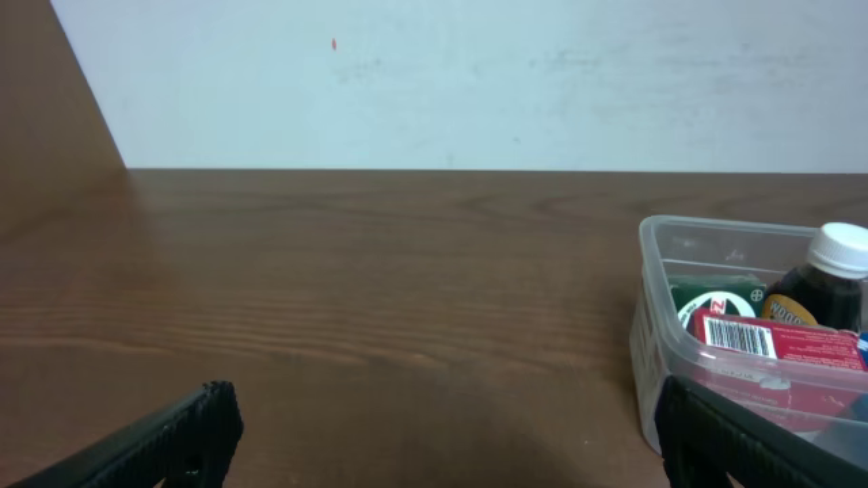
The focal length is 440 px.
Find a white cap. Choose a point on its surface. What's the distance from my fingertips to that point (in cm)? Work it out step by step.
Where the fingertips would meet: at (433, 400), depth: about 9.5 cm
White cap: at (838, 244), depth: about 24.3 cm
Ahead = object depth - fingertip depth = 24.3 - 9.5 = 14.8 cm
Right of the fingertips: about 22.4 cm
Down from the fingertips: about -3.4 cm
Distance = sqrt(ahead^2 + right^2 + down^2) = sqrt(14.8^2 + 22.4^2 + (-3.4)^2) = 27.1 cm
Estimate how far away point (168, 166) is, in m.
0.669
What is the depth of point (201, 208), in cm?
56.0
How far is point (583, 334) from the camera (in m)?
0.349
